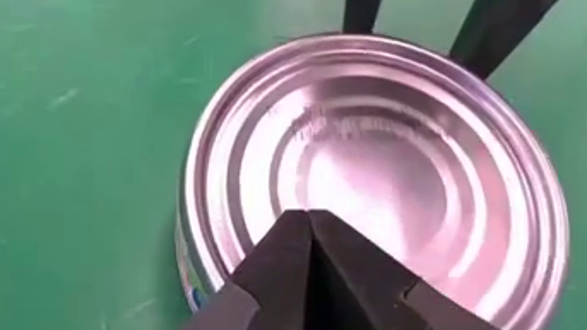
[request] Point column 192, row 101 is how far from the camera?
[reply] Close to 132 mm.
[request] For this image, determine the depth of point column 555, row 207.
[reply] Its depth is about 118 mm.
[request] From the camera, how far is point column 52, row 180?
[reply] Estimated at 116 mm.
[request] Depth of point column 262, row 113 from the viewer?
[reply] About 117 mm from the camera.
[request] Does the gap between the lens and point column 459, row 192 exceed 90 mm? True or false?
[reply] True.
[request] Are the camera and point column 19, row 48 separated by more than 65 mm? True or false?
[reply] True.
[request] Compute the depth of point column 115, row 260 in camera coordinates.
[reply] About 110 mm.
